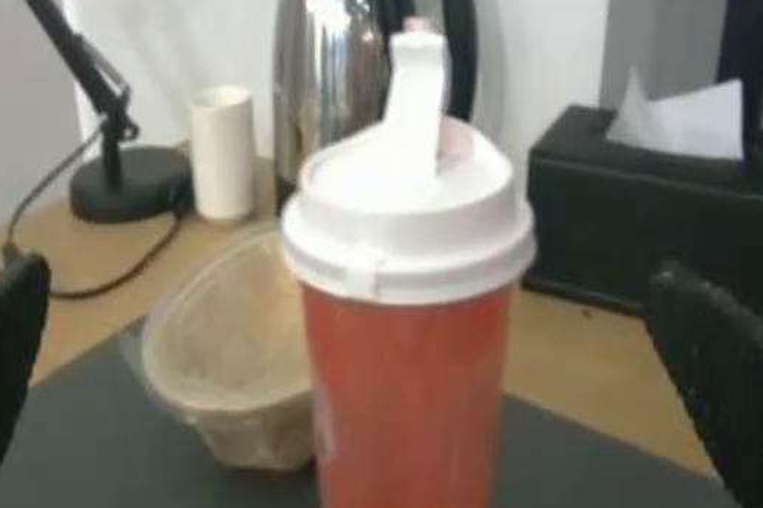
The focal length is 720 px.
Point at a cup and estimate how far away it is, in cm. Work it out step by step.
Pixel: (223, 110)
Edge pixels: (190, 155), (255, 153)
Apparent span = √((255 − 190)² + (155 − 153)²) = 65 px
Actual span ≈ 6.8 cm
Distance = focal length × actual span / apparent span = 720 × 6.8 / 65 = 75.3 cm
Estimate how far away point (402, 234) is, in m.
0.227
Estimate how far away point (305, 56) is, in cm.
69.0
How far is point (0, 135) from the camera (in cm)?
116.7
